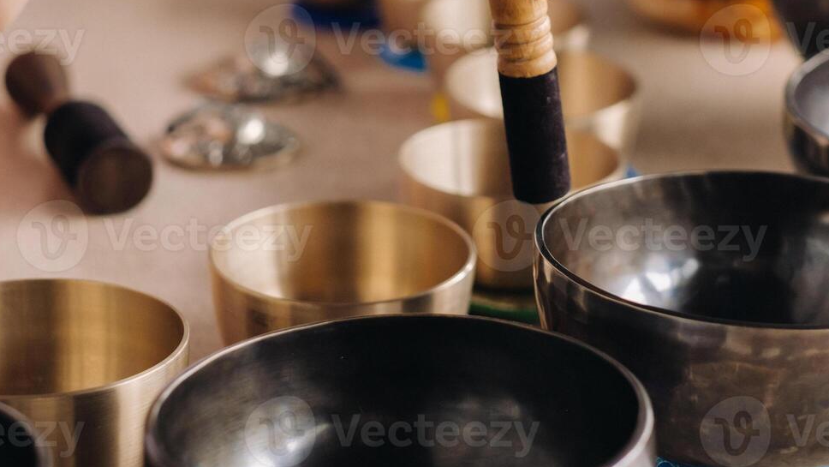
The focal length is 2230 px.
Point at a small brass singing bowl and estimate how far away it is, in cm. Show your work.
Location: (336, 264)
Endpoints: (211, 274), (473, 254)
Apparent span = sqrt((473 - 211)^2 + (274 - 254)^2) = 263 px
Physical span: about 12.5 cm
Distance from the camera = focal length * physical span / apparent span = 2230 * 12.5 / 263 = 106.0 cm
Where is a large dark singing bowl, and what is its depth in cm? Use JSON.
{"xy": [766, 308], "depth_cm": 98.8}
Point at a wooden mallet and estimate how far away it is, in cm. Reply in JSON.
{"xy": [523, 44], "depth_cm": 92.2}
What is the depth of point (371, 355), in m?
0.874
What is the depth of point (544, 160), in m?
0.943
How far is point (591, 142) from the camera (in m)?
1.157
